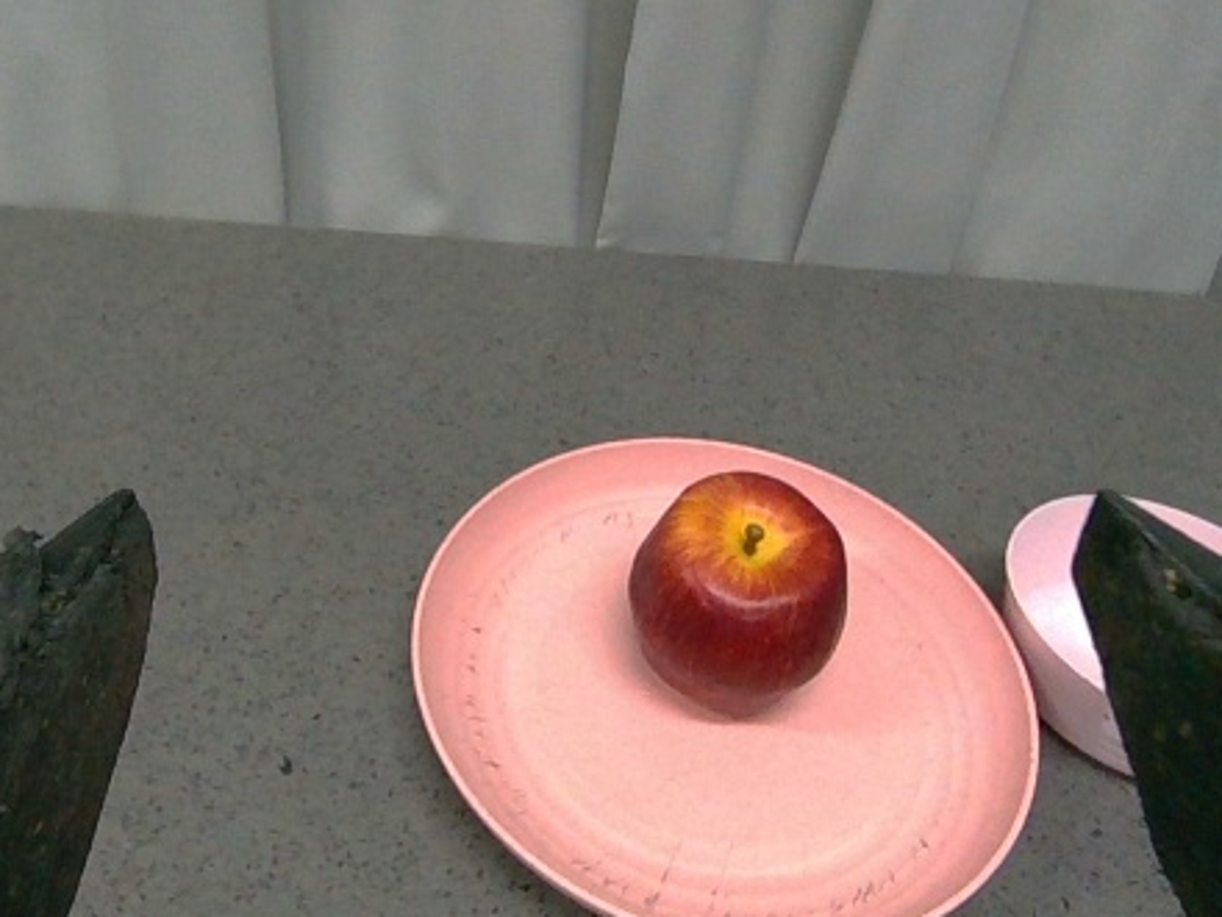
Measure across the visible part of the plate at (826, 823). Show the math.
Real size ≈ 22.4 cm
Edges: (436, 553), (1012, 842)
Size in the image = sqrt((1012 - 436)^2 + (842 - 553)^2) = 644 px
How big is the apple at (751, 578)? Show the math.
Real size ≈ 8.3 cm
Edges: (672, 684), (809, 502)
Size in the image = sqrt((809 - 672)^2 + (684 - 502)^2) = 228 px
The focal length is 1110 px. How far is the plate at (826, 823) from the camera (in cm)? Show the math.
Distance = focal length * real size / size in the image = 1110 * 22.4 / 644 = 38.6 cm
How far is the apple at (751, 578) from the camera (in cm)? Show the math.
Distance = focal length * real size / size in the image = 1110 * 8.3 / 228 = 40.4 cm
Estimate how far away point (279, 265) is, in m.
0.684
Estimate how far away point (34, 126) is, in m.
0.708
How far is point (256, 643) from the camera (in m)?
0.441
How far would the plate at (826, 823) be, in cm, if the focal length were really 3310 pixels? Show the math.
Distance = focal length * real size / size in the image = 3310 * 22.4 / 644 = 115.1 cm
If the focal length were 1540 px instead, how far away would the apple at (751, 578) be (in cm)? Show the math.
Distance = focal length * real size / size in the image = 1540 * 8.3 / 228 = 56.1 cm
